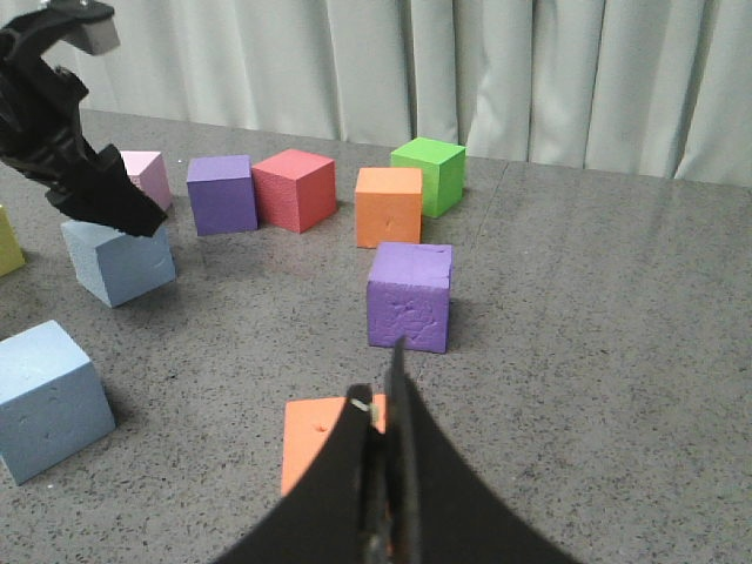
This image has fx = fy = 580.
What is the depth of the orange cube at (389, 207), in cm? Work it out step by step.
Real span ≈ 6.0 cm
Edge pixels: (356, 207), (421, 207)
Span in pixels = 421 − 356 = 65 px
Distance = focal length × real span ÷ span in pixels = 580 × 6.0 ÷ 65 = 53.5 cm
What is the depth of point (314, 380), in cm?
40.9
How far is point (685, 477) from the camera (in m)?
0.338
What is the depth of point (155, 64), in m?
0.865
